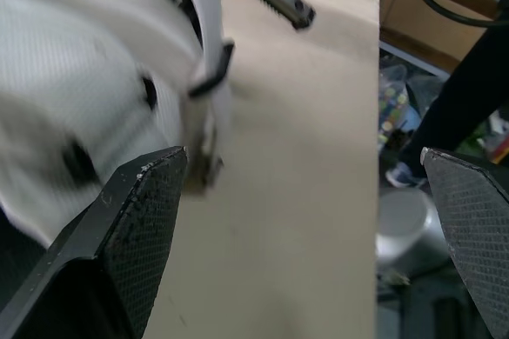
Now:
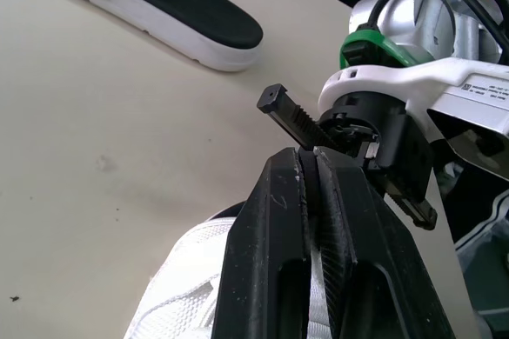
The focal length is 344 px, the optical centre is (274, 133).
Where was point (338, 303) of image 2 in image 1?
on the gripper
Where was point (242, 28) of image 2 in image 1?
out of view
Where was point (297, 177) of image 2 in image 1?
on the gripper
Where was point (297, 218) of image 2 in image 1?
on the gripper
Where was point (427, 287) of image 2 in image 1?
on the gripper
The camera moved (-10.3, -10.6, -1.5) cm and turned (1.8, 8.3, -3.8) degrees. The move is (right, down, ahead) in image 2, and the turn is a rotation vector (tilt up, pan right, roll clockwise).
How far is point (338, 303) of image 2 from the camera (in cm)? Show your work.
Same point in image 1: it moves with the camera, so can't triangulate
Depth by eye ≈ 6.3 cm
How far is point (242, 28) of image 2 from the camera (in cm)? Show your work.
Same point in image 1: out of view, so can't triangulate
Depth by eye ≈ 28.3 cm
